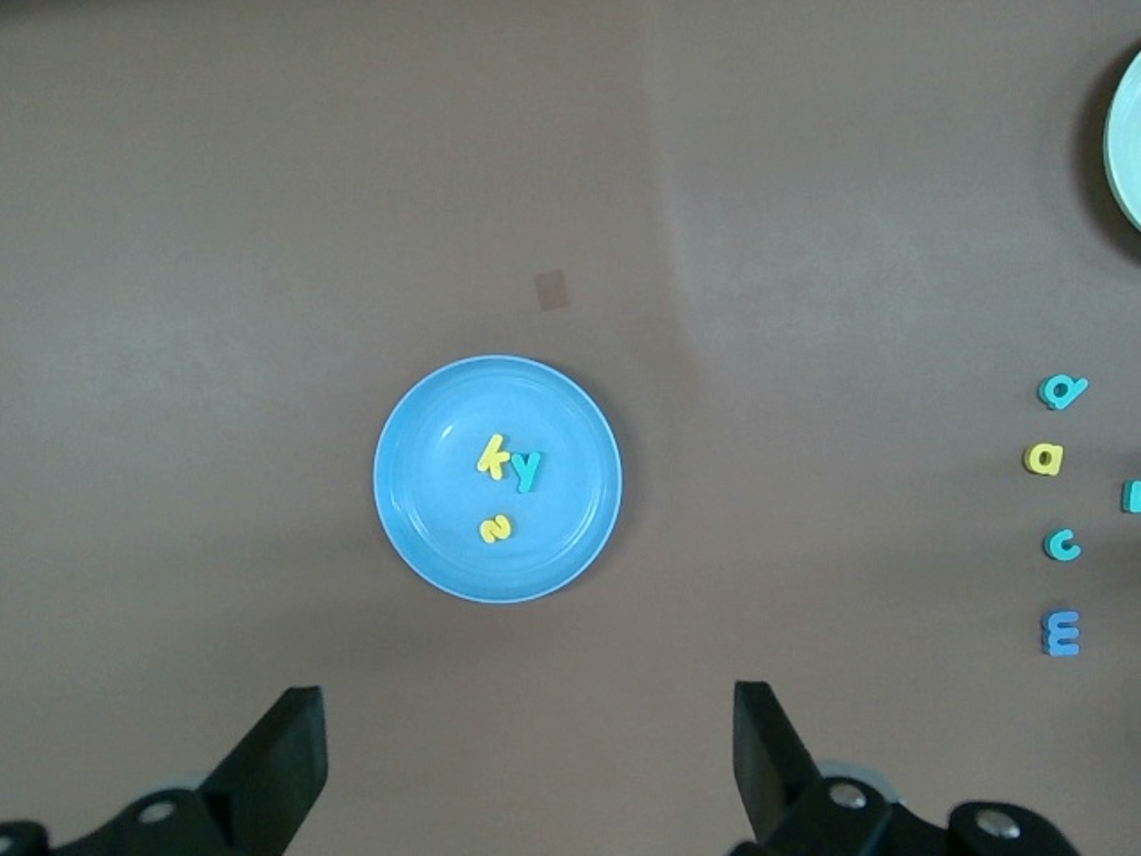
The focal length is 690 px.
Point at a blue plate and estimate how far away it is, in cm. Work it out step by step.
Position in the image: (428, 518)
Opposite edges: (373, 479), (623, 479)
Size in pixels = 623 - 373 = 250 px
Real size ≈ 19.9 cm
Depth = focal length * real size / size in pixels = 690 * 19.9 / 250 = 54.9 cm
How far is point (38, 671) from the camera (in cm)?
59.9
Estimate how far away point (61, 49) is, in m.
0.563
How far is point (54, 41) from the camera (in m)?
0.562
